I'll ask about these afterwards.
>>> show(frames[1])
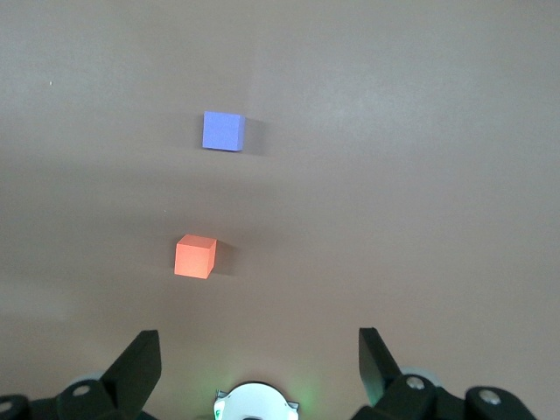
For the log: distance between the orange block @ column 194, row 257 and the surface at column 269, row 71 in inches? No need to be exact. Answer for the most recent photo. The orange block @ column 194, row 257 and the surface at column 269, row 71 sit about 14 inches from each other.
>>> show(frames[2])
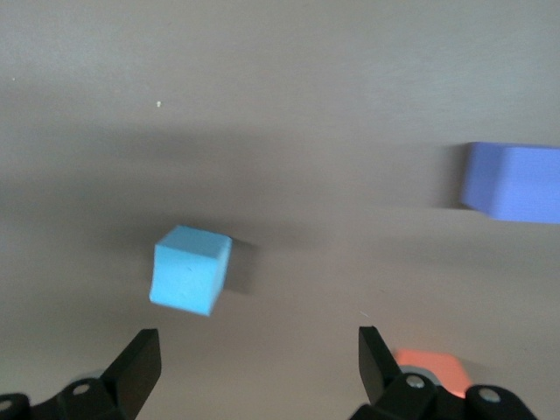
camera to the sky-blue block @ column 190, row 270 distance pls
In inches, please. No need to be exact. Relative to the camera, the sky-blue block @ column 190, row 270 sits at a depth of 12 inches.
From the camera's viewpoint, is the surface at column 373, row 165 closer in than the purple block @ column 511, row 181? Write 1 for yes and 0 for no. 0
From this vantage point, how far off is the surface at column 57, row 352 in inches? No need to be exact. The range from the camera to the surface at column 57, row 352 is 17 inches.
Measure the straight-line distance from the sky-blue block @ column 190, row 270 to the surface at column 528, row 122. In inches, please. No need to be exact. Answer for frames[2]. In the real scene, the sky-blue block @ column 190, row 270 and the surface at column 528, row 122 are separated by 13 inches, point to point.
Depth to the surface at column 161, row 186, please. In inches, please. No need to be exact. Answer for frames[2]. The z-distance from the camera to the surface at column 161, row 186 is 14 inches.
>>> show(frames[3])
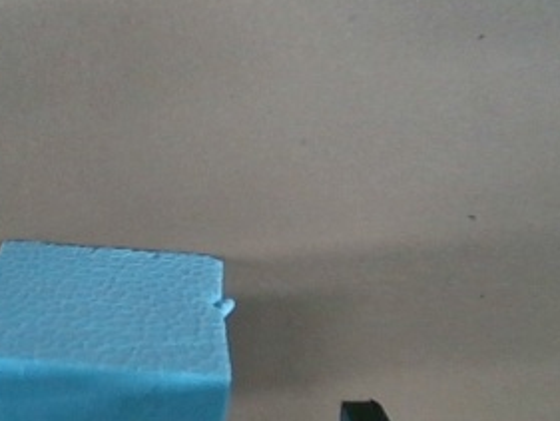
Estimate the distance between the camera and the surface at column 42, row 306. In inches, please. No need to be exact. The depth at the surface at column 42, row 306 is 7 inches.
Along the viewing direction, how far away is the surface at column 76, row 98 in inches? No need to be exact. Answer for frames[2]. Seen from the camera, the surface at column 76, row 98 lies at a depth of 13 inches.
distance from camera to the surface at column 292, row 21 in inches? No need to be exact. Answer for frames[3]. The surface at column 292, row 21 appears at a camera distance of 7 inches.
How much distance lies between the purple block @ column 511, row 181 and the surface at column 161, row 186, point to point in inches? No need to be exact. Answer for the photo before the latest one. The distance separating the purple block @ column 511, row 181 and the surface at column 161, row 186 is roughly 13 inches.
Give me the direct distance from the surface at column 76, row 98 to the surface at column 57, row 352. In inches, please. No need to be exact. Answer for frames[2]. The direct distance between the surface at column 76, row 98 and the surface at column 57, row 352 works out to 13 inches.
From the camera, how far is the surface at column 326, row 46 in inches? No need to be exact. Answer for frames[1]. Seen from the camera, the surface at column 326, row 46 lies at a depth of 23 inches.
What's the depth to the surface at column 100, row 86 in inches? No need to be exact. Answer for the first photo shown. Looking through the camera, the surface at column 100, row 86 is about 24 inches away.
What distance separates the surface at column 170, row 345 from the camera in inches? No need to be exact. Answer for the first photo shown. The surface at column 170, row 345 is at a depth of 29 inches.
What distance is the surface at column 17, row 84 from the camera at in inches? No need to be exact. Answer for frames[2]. The surface at column 17, row 84 lies at roughly 13 inches from the camera.
